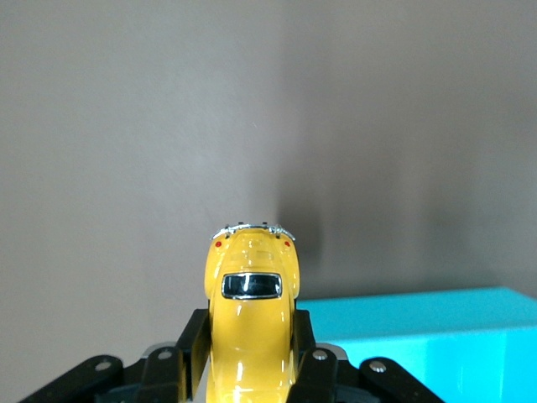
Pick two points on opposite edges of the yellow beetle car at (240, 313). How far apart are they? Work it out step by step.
Physical size ~ 3.9 cm
Edges: (209, 313), (293, 313)
Size in pixels = 293 - 209 = 84 px
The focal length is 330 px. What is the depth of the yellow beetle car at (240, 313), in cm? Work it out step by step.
Distance from the camera = focal length * physical size / size in pixels = 330 * 3.9 / 84 = 15.3 cm
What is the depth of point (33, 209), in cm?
34.4
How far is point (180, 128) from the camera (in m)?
0.34
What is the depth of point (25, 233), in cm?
34.8
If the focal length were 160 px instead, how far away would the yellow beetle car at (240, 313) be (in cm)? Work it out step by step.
Distance from the camera = focal length * physical size / size in pixels = 160 * 3.9 / 84 = 7.4 cm
